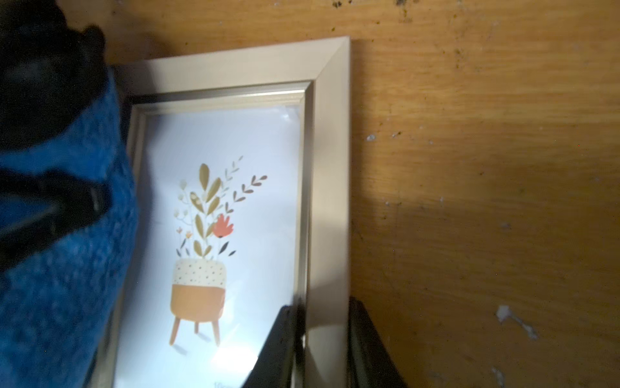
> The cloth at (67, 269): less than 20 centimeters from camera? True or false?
True
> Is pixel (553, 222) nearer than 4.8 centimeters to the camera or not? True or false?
False
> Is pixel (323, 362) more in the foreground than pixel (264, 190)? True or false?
True
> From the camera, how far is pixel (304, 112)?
About 10.7 centimeters
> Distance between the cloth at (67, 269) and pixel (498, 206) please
About 18.0 centimeters
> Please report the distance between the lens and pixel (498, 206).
About 9.5 centimeters
